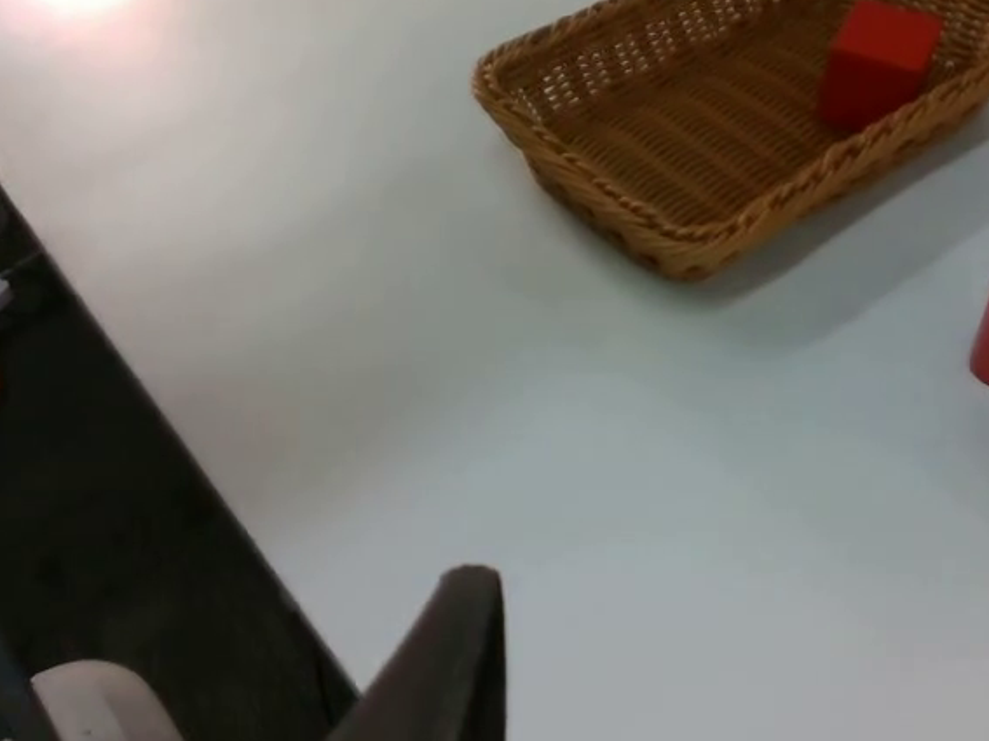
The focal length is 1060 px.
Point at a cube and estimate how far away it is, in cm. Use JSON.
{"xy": [883, 51], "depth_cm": 55.8}
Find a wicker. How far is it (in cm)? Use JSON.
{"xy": [658, 108], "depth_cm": 63.1}
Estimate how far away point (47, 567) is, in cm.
137.1
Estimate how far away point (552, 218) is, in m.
0.587
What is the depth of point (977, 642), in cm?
41.0
